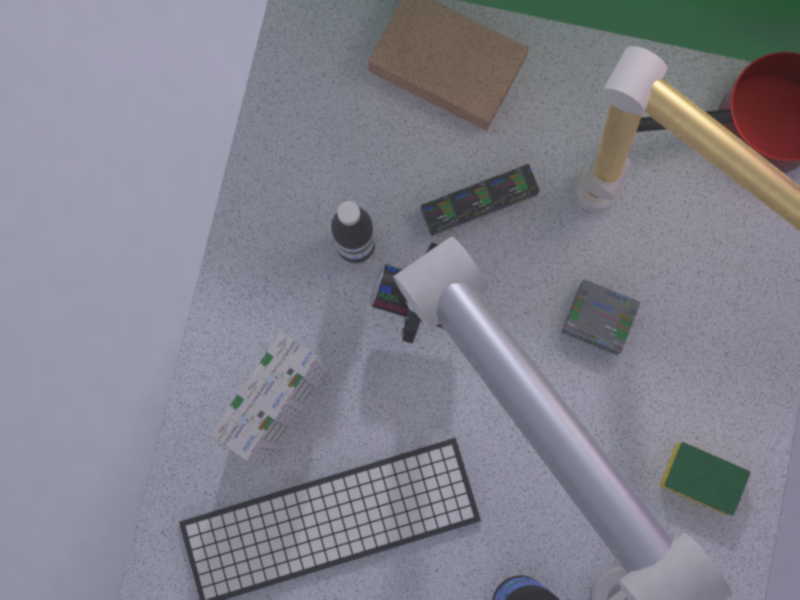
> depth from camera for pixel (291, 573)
5.8 feet.
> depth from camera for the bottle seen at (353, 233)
5.5 feet.
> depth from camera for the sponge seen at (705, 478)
5.7 feet.
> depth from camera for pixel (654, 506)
5.8 feet.
